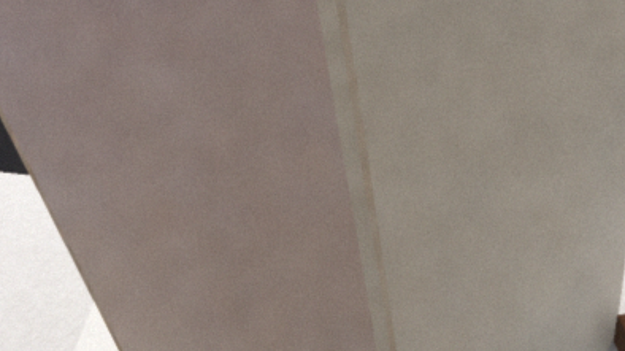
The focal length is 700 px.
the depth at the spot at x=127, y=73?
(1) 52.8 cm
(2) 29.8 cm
(2) 29.8 cm

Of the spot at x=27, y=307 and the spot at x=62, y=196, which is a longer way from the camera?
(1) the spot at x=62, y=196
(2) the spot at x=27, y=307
(2) the spot at x=27, y=307

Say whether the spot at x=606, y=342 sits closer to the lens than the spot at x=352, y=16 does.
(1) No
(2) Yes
(1) No

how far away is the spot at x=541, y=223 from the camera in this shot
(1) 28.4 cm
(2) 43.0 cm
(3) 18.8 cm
(2) 43.0 cm

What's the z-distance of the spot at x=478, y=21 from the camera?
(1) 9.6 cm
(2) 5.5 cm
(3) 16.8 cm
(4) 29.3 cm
(4) 29.3 cm

